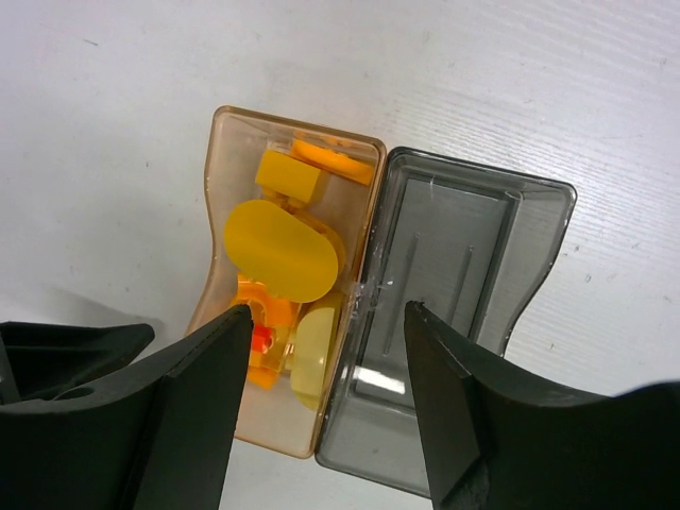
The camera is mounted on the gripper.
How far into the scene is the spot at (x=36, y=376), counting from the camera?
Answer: About 208 millimeters
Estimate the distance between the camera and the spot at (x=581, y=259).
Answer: About 234 millimeters
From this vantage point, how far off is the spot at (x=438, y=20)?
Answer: About 225 millimeters
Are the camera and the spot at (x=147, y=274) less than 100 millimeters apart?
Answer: Nope
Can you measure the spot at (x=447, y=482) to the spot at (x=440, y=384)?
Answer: About 21 millimeters
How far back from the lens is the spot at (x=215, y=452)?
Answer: About 107 millimeters
